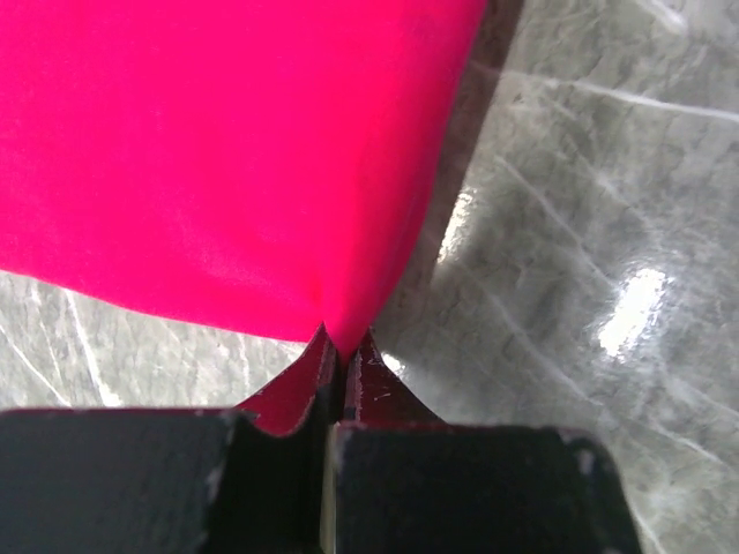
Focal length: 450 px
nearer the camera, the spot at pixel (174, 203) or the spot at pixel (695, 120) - The spot at pixel (695, 120).
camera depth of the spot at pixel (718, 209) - 0.11 m.
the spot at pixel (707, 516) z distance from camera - 0.13 m.
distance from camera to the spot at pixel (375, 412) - 0.03 m.
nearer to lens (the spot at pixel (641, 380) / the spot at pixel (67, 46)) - The spot at pixel (641, 380).
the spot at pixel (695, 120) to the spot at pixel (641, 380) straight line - 0.07 m.
